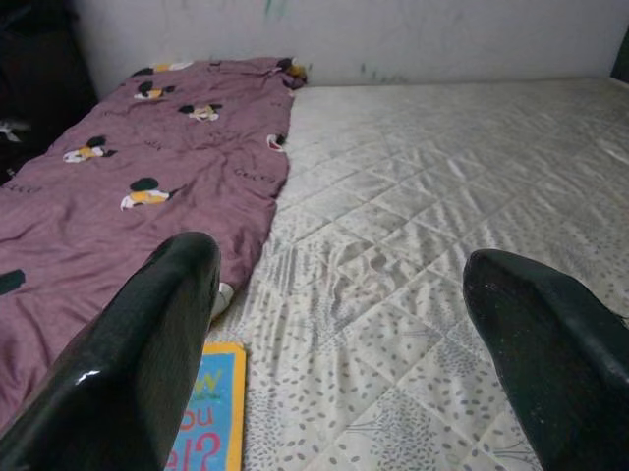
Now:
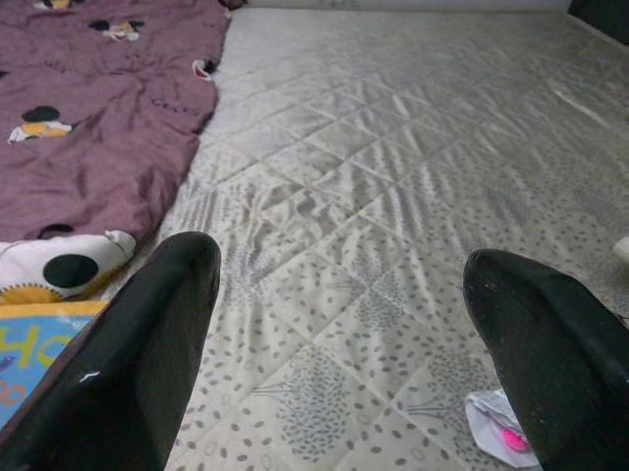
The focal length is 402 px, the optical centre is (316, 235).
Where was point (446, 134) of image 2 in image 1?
[503, 194]
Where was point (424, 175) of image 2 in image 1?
[485, 232]
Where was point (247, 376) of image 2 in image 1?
[339, 414]
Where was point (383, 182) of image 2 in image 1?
[447, 239]
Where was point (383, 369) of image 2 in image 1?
[466, 412]
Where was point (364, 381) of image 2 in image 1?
[449, 422]
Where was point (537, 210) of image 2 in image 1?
[602, 264]
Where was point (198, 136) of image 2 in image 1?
[275, 201]
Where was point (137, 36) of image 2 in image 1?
[217, 117]
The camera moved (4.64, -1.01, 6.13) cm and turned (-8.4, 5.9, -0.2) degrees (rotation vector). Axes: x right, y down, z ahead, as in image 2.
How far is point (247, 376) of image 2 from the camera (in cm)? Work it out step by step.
Match in image 1: (339, 414)
Lens distortion: small
With the camera's turn undone = (339, 414) rotated by (8.4, -5.9, 0.2) degrees = (297, 347)
Disparity in x = 297 − 247 = 50 px
Pixels from centre = 297 − 316 = -19 px
Depth = (focal length × move right − pixels from centre × move ahead) ÷ disparity = (402 × 4.64 − (-19) × 6.13) ÷ 50 = (1865.28 − (-116.47)) ÷ 50 = 1981.75 ÷ 50 = 39.6 cm
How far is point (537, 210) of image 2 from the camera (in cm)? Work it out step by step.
Match in image 1: (602, 264)
Lens distortion: small
With the camera's turn undone = (602, 264) rotated by (8.4, -5.9, 0.2) degrees = (544, 206)
Disparity in x = 544 − 537 = 7 px, too small to triangulate
Depth by eye ≈ 58.2 cm
